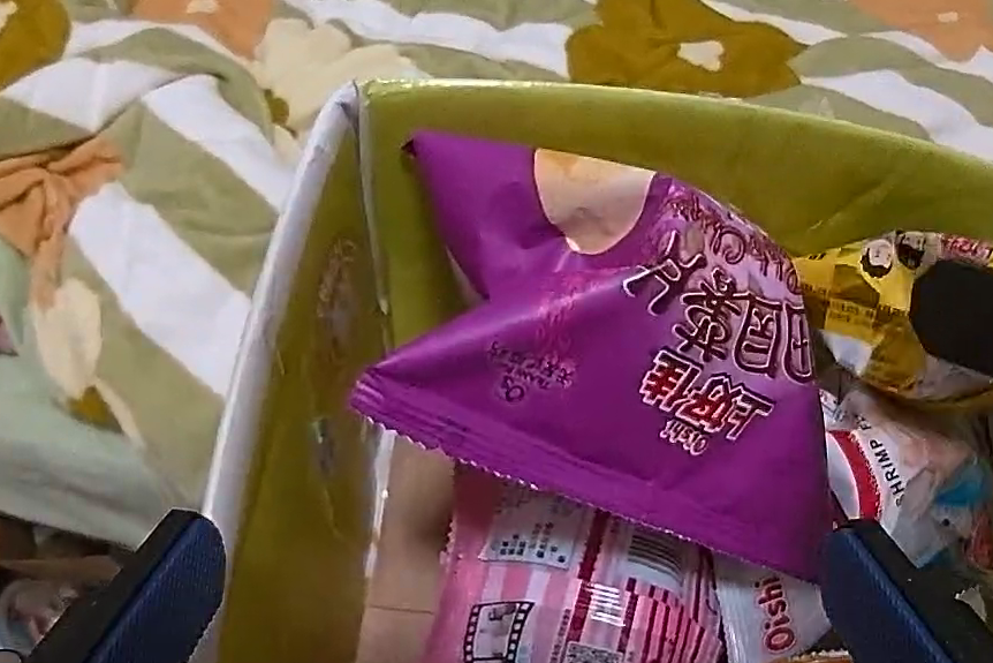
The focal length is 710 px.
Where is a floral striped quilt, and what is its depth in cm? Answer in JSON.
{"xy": [103, 75], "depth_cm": 52.9}
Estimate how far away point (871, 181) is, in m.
0.212
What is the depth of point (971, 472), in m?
0.193
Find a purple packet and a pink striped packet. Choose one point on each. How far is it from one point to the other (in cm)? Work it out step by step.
Purple packet: pixel (628, 367), depth ≈ 15.0 cm
Pink striped packet: pixel (576, 627), depth ≈ 17.0 cm
Gap across the image ≈ 6.9 cm
Depth gap = 17.0 − 15.0 = 2.0 cm
Distance = √(gap across the image² + depth gap²) = √(6.9² + 2.0²) = 7.2 cm
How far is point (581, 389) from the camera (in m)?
0.150
